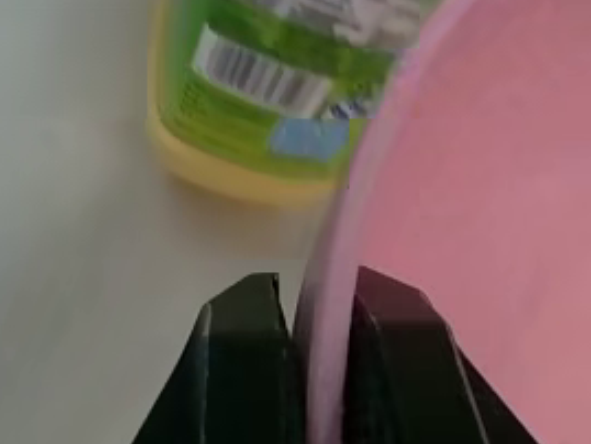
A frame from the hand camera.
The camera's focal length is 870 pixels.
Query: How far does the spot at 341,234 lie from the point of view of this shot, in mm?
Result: 78 millimeters.
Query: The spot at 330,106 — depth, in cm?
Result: 17.9 centimeters.
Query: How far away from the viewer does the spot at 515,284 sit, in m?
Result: 0.135 meters.
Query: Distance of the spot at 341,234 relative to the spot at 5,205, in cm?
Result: 19.3 centimeters.
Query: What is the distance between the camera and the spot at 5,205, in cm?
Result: 24.9 centimeters.
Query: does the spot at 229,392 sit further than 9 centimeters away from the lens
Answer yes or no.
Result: No.
